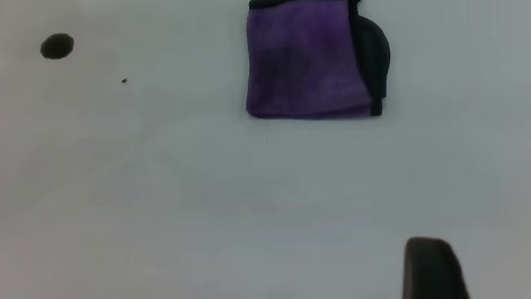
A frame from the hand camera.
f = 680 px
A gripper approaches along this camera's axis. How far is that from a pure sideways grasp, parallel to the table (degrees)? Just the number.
61
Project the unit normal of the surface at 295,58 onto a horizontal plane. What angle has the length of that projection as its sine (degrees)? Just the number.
6
